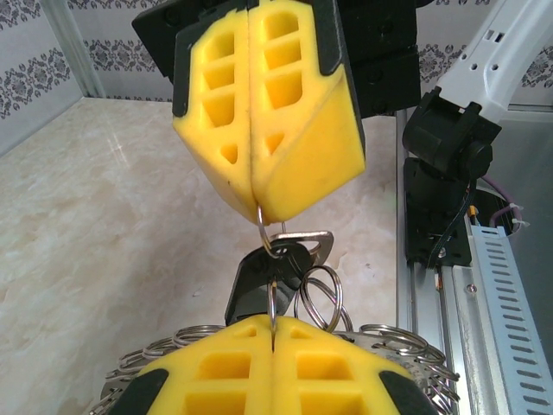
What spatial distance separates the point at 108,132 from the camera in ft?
2.180

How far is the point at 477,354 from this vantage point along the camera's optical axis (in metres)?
0.314

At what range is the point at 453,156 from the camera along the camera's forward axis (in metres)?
0.345

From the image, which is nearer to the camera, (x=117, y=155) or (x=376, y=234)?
(x=376, y=234)

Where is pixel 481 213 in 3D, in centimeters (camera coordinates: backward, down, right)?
(-44.6, 0.3, 27.9)

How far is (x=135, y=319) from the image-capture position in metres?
0.365

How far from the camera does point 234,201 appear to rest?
9.2 centimetres

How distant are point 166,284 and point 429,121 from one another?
0.345m

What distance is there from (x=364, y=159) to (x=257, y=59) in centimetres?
4.2

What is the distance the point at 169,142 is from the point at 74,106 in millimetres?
314

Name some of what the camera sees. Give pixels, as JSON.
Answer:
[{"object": "keyring", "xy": [168, 348]}]

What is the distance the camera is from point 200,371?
0.227 feet

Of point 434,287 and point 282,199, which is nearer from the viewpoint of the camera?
point 282,199

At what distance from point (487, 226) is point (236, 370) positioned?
0.455 metres

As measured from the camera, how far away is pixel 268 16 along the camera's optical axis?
0.098 metres

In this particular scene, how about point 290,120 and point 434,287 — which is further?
point 434,287

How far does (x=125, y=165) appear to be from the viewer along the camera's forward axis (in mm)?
578

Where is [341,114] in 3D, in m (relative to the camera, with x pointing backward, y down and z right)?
(-0.086, -0.024, 0.018)
